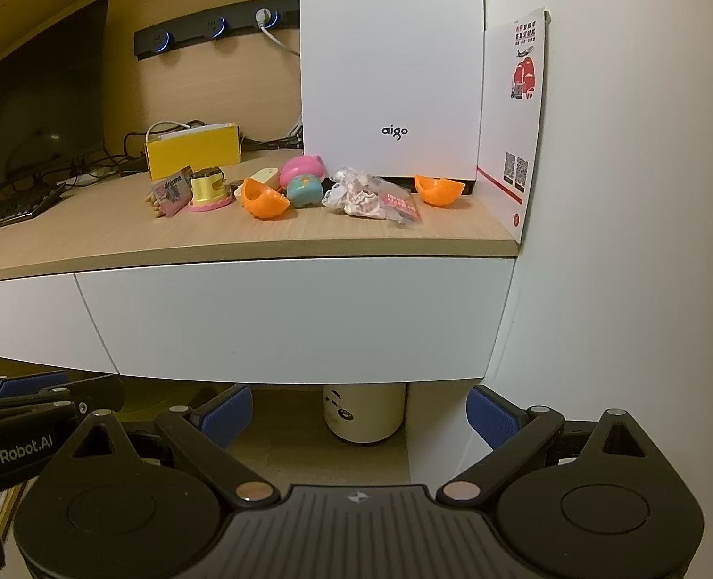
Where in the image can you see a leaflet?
(513, 123)

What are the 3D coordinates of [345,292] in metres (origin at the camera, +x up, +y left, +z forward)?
(-0.002, 0.010, 0.315)

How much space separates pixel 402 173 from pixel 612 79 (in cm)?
26.4

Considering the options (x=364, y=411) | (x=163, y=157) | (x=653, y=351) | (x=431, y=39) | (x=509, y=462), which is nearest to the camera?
(x=509, y=462)

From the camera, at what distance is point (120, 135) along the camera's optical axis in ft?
2.237

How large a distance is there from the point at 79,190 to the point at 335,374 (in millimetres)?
768

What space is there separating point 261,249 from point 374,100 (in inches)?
7.98

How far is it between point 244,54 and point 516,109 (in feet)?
2.053

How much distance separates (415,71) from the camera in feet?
1.060

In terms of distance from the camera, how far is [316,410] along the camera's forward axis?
982 mm

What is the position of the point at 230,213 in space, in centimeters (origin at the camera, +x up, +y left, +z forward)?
(8.4, 13.6, 35.6)

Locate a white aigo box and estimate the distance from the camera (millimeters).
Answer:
(391, 81), 329 millimeters

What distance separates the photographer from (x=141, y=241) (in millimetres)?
310

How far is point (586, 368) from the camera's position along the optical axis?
7.89 inches

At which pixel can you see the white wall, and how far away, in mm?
[626, 222], 157 mm

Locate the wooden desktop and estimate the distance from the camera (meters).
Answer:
(94, 236), 0.338 meters

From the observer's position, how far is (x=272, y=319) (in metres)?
0.328

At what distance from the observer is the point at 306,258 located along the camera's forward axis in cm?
30.0

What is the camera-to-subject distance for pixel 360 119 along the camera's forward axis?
0.350 m

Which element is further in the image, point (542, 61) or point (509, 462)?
point (542, 61)

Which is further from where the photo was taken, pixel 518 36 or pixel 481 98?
pixel 481 98

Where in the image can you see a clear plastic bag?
[369, 201]
